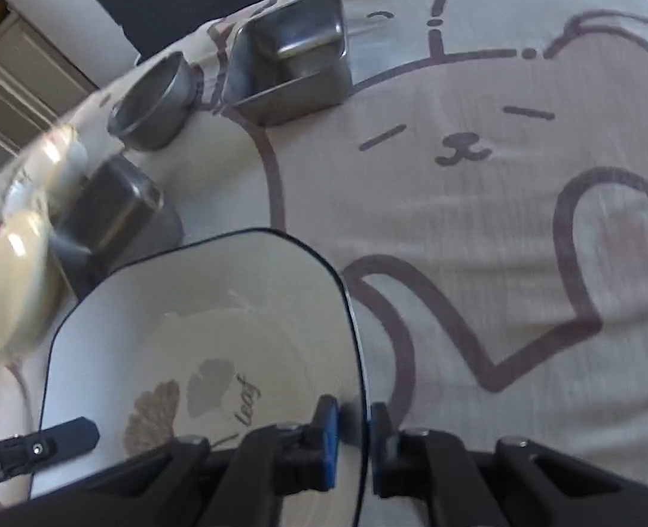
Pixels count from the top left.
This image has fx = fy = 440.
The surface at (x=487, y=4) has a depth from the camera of 13.1in.
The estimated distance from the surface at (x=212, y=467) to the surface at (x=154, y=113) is 14.9in.
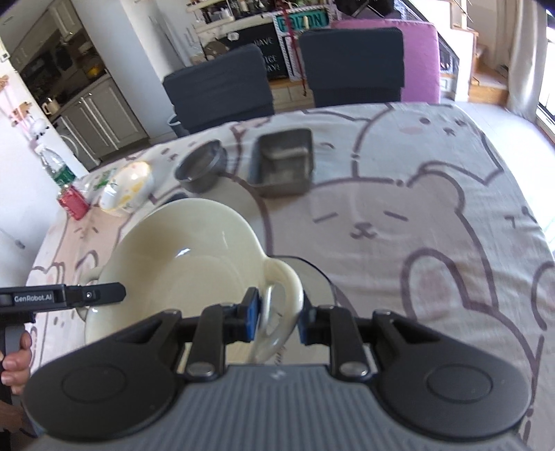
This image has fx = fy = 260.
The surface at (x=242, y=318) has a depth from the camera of 3.8in.
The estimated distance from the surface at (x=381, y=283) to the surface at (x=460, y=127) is 15.8in.
